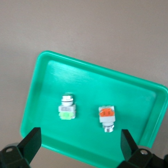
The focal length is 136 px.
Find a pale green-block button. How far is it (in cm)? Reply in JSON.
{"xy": [67, 109], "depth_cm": 34.0}
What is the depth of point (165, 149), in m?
0.35
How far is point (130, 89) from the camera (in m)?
0.34
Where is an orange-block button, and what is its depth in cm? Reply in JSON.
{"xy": [106, 117], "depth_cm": 32.8}
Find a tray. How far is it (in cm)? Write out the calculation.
Pixel: (92, 82)
Edges: (27, 95), (156, 134)
Span in pixels = sqrt((156 - 27)^2 + (134 - 95)^2) = 135 px
True span ≈ 33.7 cm
Depth = focal length * true span / span in pixels = 136 * 33.7 / 135 = 33.9 cm
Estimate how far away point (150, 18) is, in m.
0.32
